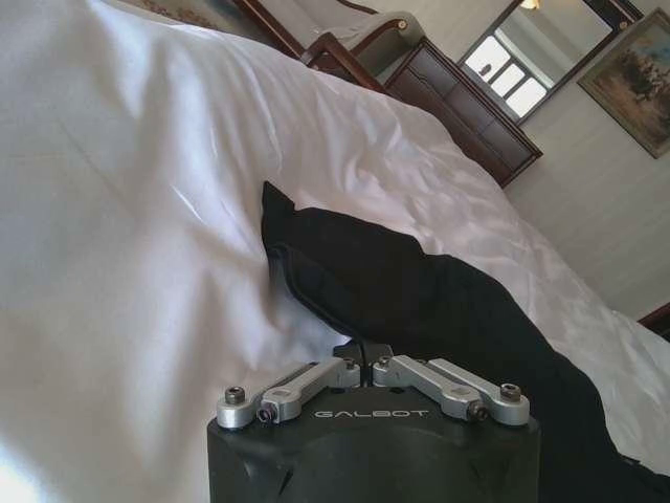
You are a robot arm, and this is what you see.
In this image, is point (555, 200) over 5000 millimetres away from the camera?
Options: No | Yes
No
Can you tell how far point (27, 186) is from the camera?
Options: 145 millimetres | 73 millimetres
145 millimetres
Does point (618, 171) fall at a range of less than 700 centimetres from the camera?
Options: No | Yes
Yes
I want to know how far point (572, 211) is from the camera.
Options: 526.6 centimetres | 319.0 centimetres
319.0 centimetres
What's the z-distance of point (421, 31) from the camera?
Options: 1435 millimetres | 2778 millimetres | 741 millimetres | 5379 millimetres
2778 millimetres
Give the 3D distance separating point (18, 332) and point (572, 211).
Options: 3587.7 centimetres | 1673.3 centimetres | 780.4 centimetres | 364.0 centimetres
364.0 centimetres
